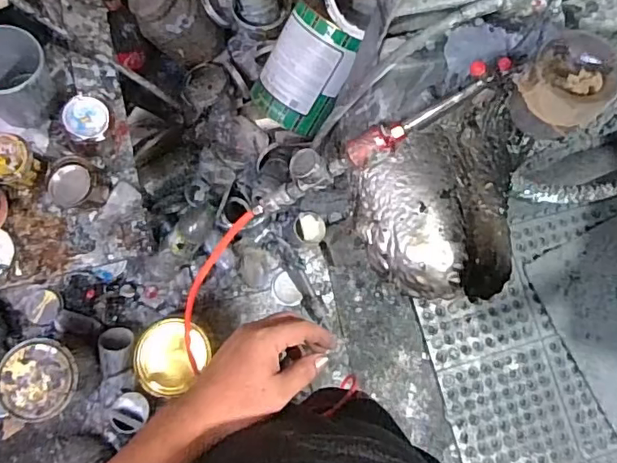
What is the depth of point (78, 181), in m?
0.78
